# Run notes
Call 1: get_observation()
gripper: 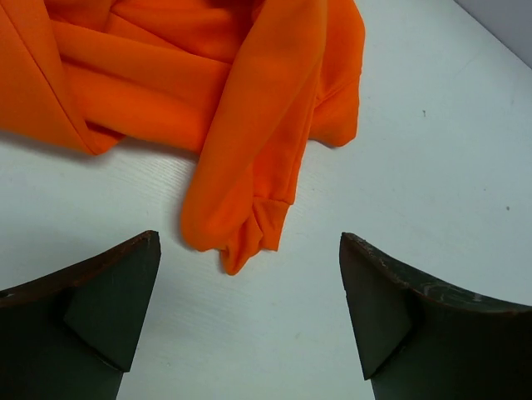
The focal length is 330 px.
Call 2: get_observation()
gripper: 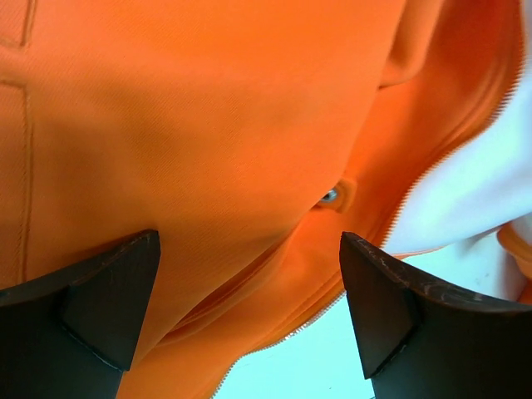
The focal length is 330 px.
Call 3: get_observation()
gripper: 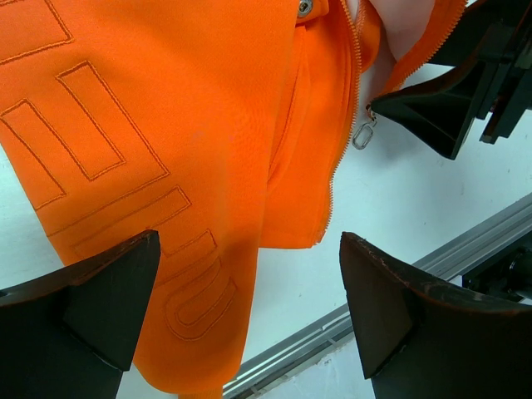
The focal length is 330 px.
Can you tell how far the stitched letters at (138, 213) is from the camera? roughly 19 centimetres
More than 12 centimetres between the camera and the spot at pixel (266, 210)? yes
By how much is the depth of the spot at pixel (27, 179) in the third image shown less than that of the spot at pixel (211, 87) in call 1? 12 centimetres
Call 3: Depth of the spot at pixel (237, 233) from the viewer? roughly 22 centimetres
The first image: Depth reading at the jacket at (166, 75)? roughly 28 centimetres
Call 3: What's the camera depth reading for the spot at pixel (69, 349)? roughly 8 centimetres
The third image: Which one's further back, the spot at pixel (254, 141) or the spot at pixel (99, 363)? the spot at pixel (254, 141)
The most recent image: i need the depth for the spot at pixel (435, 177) roughly 36 centimetres
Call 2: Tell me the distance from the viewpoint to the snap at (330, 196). roughly 19 centimetres
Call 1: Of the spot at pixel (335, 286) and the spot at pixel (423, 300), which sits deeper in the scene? the spot at pixel (335, 286)
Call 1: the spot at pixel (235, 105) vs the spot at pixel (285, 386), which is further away the spot at pixel (285, 386)
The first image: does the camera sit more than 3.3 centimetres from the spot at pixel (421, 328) yes
